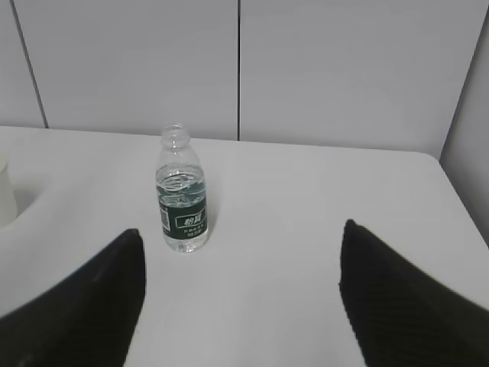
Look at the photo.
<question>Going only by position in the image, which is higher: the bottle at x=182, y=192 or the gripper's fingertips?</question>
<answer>the bottle at x=182, y=192</answer>
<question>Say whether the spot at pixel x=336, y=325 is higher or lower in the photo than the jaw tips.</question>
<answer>lower</answer>
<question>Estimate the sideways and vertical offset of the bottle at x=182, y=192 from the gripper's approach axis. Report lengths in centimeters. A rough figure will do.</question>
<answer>left by 7, down by 14</answer>
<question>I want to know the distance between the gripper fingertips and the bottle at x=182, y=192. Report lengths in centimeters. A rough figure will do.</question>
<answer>34</answer>
